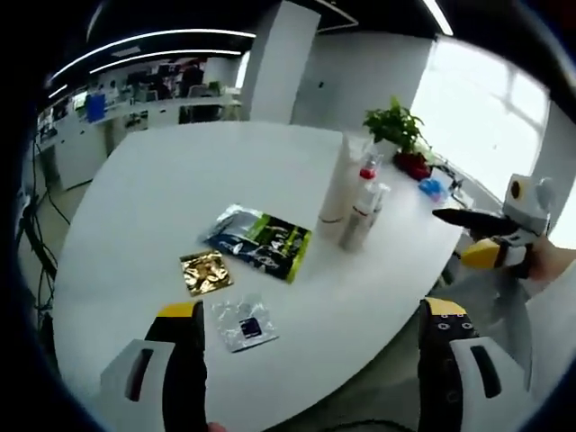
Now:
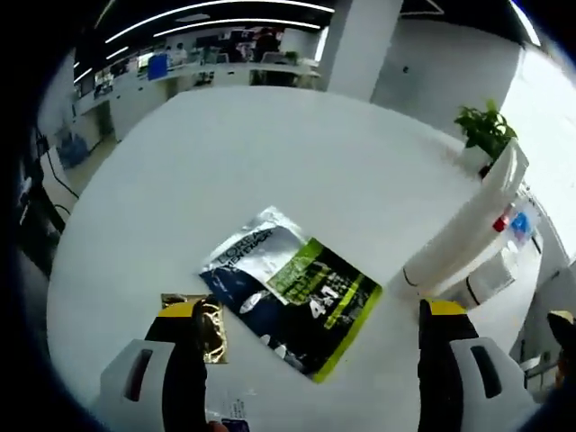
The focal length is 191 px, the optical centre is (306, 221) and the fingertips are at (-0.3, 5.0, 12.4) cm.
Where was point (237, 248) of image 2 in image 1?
[221, 225]
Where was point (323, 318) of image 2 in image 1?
[280, 248]
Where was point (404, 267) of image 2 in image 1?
[320, 215]
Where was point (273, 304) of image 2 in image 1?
[251, 246]
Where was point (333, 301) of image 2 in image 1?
[283, 240]
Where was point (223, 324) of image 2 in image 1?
[225, 261]
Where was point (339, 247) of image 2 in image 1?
[280, 216]
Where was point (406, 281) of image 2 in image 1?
[323, 222]
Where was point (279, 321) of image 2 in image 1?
[257, 254]
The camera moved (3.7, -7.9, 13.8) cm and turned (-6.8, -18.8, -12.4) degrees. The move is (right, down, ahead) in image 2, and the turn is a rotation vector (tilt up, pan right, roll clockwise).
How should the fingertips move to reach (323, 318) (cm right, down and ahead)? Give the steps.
Match in image 1: (280, 248)
Lens distortion: too large to triangulate
Estimated depth ≈ 15.5 cm
Right of the camera ≈ 1.5 cm
Down from the camera ≈ 8.6 cm
Offset = (right, down, depth) - fingertips = (1.5, 8.6, 15.5) - (-0.3, 5.0, 12.4) = (1.8, 3.6, 3.1) cm
Between the fingers? no
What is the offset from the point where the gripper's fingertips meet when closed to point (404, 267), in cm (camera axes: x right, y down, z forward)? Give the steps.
Match in image 1: (320, 215)
Lens distortion: too large to triangulate
Estimated depth ≈ 16.8 cm
Right of the camera ≈ 9.7 cm
Down from the camera ≈ 4.6 cm
Offset = (right, down, depth) - fingertips = (9.7, 4.6, 16.8) - (-0.3, 5.0, 12.4) = (10.0, -0.4, 4.4) cm
Between the fingers? no
